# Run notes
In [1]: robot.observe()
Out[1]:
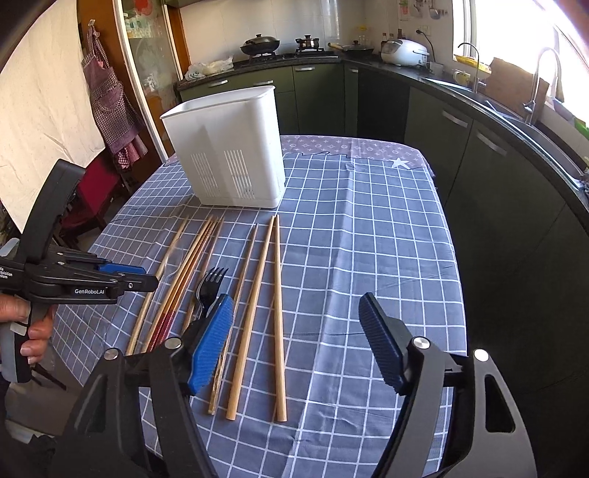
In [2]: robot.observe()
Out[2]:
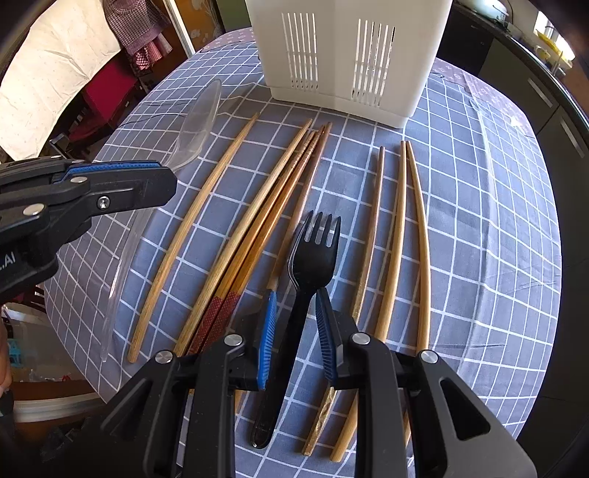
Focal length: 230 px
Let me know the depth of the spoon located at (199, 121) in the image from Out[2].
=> 0.194 meters.
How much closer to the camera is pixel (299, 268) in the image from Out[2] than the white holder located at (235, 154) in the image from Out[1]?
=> 0.119 meters.
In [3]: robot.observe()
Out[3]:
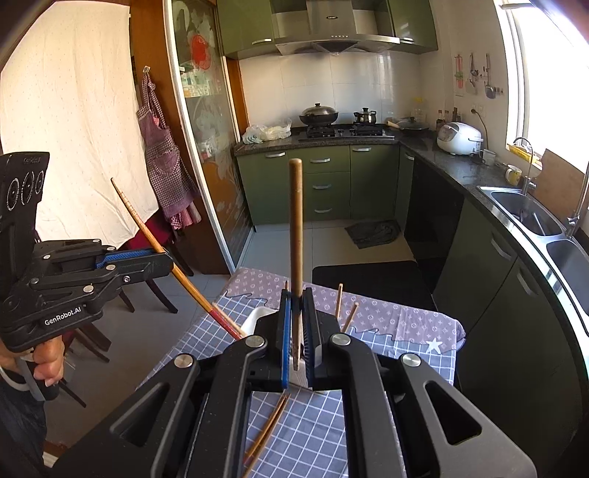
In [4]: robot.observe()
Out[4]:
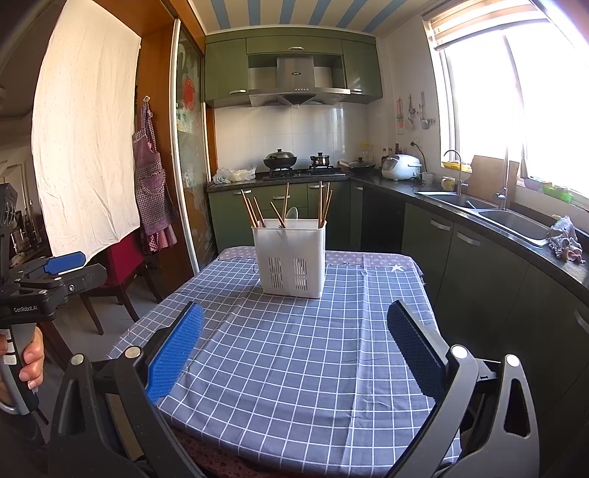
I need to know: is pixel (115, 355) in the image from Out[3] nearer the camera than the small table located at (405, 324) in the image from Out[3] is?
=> No.
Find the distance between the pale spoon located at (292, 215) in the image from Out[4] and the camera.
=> 0.482 meters.
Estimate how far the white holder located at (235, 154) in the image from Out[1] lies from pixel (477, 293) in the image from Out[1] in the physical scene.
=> 0.885 meters.
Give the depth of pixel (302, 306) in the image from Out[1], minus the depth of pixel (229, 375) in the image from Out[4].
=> -0.076 meters.
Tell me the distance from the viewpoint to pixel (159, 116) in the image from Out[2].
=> 0.211 meters.
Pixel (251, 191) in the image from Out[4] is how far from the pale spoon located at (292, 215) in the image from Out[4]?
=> 1.511 meters.
